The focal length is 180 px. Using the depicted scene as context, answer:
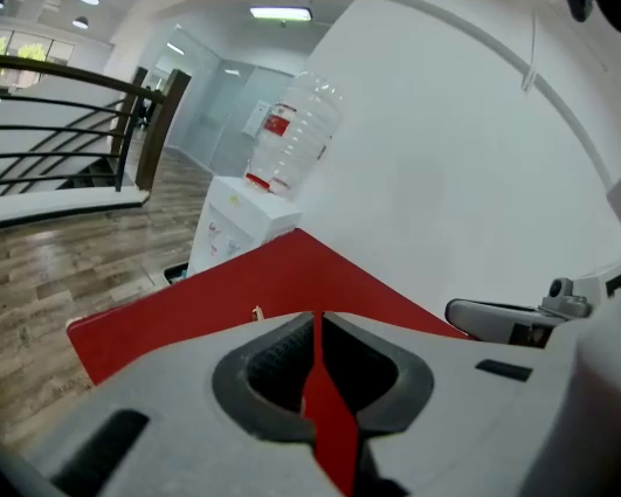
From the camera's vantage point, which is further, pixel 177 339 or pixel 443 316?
pixel 443 316

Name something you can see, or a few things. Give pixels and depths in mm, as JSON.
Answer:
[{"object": "clip", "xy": [256, 311], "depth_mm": 333}]

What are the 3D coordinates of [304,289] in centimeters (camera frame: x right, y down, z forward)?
(-1.6, 11.2, 47.8)

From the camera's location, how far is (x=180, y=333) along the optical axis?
22.4cm

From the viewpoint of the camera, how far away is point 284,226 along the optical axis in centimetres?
67.4

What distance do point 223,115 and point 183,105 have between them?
121.0 cm

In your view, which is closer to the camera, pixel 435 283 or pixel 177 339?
pixel 177 339

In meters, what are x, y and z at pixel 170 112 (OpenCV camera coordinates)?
(-1.294, -1.177, 1.065)

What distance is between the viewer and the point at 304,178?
75.3 centimetres

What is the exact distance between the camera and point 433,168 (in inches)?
23.17

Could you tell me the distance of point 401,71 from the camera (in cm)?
49.3

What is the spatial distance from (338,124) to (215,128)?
3839 mm

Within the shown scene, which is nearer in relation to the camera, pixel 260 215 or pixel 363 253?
pixel 260 215

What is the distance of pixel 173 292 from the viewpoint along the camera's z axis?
26.9 centimetres

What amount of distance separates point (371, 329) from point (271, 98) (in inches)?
149.19

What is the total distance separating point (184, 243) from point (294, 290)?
1.456 metres

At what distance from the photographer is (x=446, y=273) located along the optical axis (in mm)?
684

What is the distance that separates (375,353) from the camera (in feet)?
0.217
